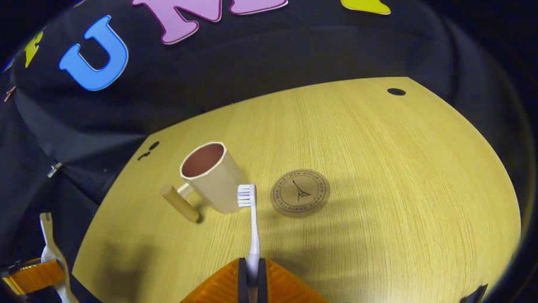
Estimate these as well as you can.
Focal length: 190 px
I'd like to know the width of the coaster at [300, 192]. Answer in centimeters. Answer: 9.3 cm
